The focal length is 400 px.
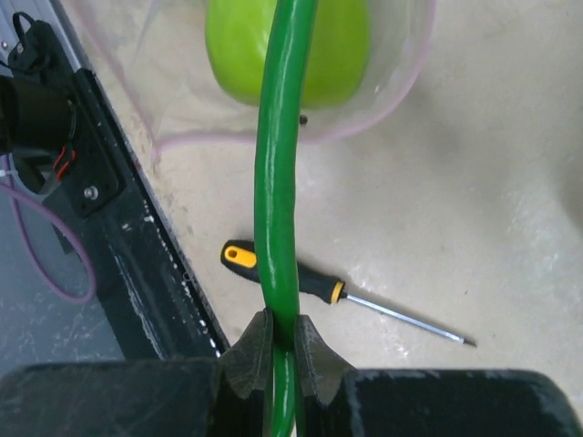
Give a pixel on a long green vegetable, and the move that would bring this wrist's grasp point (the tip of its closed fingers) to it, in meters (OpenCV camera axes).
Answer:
(276,182), offset (-0.003, -0.050, -0.012)

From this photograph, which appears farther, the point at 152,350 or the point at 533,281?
the point at 152,350

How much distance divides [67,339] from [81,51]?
1.016 feet

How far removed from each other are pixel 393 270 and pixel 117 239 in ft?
0.886

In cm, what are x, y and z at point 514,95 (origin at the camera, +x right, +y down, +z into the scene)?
(13.9, -7.7, 24.6)

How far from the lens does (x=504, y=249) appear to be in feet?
0.843

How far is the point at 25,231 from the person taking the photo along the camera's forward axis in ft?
1.471

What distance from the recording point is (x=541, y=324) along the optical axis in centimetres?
25.2

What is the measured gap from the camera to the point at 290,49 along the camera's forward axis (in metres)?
0.128

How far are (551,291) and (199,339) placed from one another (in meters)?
0.282

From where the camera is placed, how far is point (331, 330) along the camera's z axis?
31.4cm

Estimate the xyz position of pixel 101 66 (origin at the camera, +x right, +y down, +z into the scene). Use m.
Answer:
(-0.187, -0.149, 0.388)

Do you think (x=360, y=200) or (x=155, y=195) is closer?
(x=360, y=200)

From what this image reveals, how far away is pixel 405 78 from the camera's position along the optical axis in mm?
272

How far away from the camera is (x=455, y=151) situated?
0.264m

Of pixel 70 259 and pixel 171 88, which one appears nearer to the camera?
pixel 171 88

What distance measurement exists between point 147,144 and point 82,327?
0.216m

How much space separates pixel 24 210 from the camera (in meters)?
0.447
